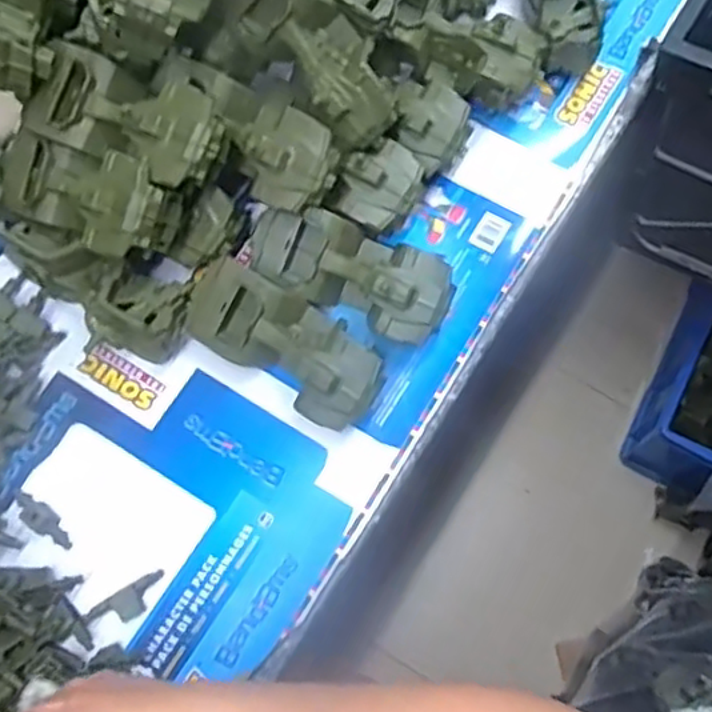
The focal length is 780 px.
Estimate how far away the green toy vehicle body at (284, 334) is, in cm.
66.5
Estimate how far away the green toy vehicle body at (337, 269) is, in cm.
68.5
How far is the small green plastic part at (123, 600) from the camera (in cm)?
63.2
